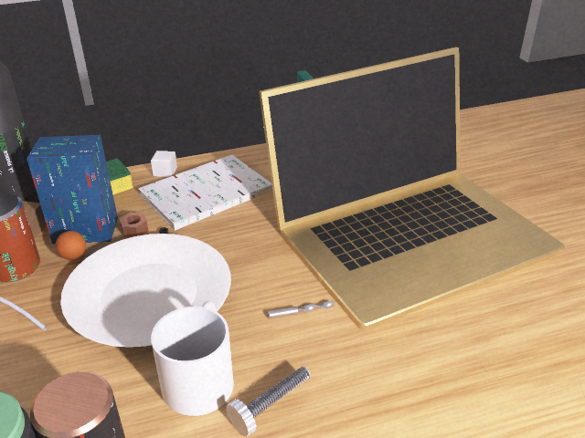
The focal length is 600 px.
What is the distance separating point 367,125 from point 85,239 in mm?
466

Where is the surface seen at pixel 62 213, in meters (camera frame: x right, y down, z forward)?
(-0.340, -0.007, 0.877)

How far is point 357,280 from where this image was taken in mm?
821

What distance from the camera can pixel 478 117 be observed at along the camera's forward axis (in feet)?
4.091

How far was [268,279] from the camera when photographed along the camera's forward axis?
2.759ft

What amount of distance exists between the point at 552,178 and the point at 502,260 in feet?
0.918

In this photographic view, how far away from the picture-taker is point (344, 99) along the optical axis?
898 mm

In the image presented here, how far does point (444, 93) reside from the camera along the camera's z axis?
0.979 meters

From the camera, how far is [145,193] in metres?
0.999

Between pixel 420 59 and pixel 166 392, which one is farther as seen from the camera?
pixel 420 59

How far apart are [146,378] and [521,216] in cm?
60.4

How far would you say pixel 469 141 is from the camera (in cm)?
116.2

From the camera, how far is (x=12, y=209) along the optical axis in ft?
2.596

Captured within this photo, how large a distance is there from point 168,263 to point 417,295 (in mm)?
350

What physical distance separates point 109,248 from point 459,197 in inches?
21.75

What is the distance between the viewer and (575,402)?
0.675m

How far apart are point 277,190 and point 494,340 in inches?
14.16

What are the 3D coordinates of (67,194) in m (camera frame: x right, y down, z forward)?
(-0.326, -0.035, 0.858)

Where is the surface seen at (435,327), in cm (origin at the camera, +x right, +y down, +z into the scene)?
(17.9, 13.6, 76.7)
